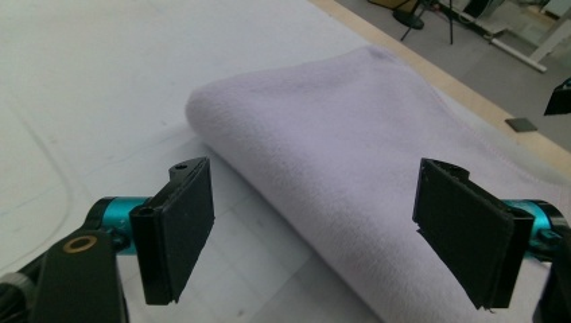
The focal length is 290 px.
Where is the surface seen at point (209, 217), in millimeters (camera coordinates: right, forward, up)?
(-25, 95, -18)

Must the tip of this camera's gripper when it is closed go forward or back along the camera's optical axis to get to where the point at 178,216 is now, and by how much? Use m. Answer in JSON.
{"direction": "back", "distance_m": 0.041}

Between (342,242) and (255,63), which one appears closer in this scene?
(342,242)

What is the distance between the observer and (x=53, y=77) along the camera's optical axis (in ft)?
0.60

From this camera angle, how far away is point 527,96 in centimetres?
204.5

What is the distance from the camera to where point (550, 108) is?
9.28 inches

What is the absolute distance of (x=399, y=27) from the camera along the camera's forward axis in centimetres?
220.4

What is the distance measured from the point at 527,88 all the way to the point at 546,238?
9.049 feet

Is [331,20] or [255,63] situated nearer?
[255,63]

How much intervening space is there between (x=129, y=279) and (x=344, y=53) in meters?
0.28

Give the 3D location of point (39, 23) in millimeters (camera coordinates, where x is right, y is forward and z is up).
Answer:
(-178, 210, 100)

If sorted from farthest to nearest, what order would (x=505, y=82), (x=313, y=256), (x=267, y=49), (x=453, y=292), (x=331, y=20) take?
(x=505, y=82) > (x=331, y=20) > (x=267, y=49) > (x=313, y=256) > (x=453, y=292)

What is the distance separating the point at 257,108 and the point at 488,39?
321.1 cm

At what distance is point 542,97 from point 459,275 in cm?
277.2

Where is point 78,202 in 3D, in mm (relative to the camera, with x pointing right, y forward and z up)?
(-99, 138, -20)

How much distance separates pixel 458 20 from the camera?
2.63m

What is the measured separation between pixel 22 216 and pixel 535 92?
112.25 inches

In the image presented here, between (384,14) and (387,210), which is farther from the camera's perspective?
(384,14)

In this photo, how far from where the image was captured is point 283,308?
5.26 inches

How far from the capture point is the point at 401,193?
146 mm

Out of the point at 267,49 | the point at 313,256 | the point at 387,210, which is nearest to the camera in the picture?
the point at 387,210

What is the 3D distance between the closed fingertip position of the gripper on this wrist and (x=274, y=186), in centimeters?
3.1

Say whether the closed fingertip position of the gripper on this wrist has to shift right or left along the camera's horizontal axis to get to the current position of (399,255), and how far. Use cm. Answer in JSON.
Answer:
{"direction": "right", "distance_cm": 3.7}

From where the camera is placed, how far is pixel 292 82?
0.589 ft

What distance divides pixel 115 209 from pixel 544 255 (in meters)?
0.10

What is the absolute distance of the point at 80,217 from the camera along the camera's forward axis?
134 mm

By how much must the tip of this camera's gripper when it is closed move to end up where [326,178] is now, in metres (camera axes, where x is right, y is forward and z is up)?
(0.009, 0.021, 0.000)
